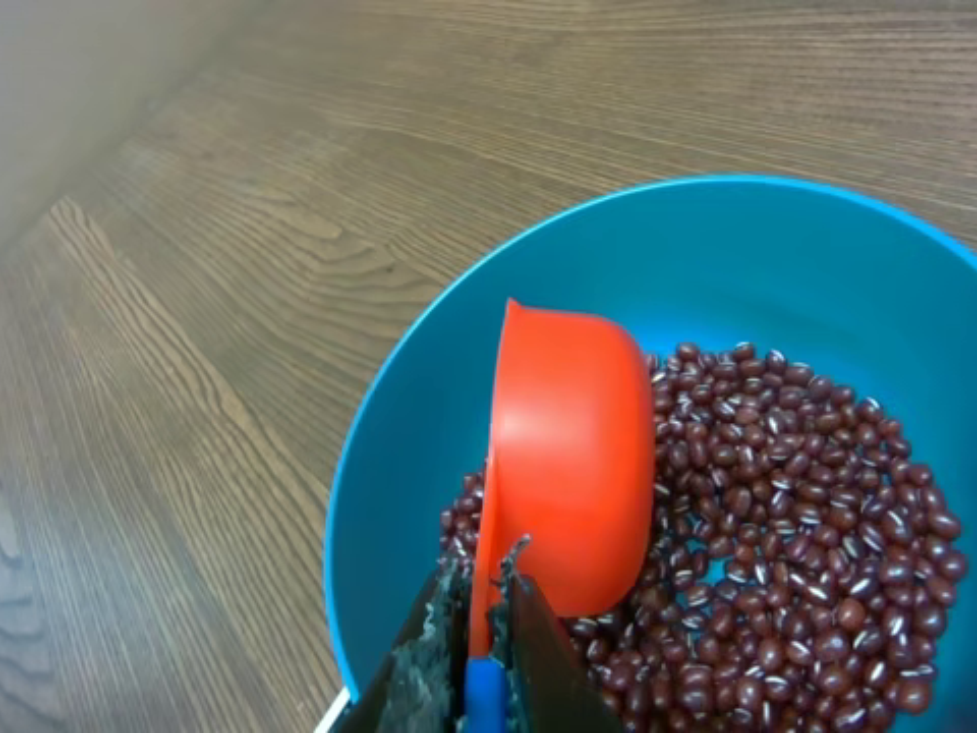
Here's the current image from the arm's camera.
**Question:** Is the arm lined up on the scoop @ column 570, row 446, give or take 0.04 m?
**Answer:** Yes.

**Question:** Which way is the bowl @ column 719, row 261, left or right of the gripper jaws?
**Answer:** Right.

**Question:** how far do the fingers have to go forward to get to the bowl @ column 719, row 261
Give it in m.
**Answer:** 0.12 m.

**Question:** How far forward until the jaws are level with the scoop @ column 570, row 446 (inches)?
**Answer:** 1 in.

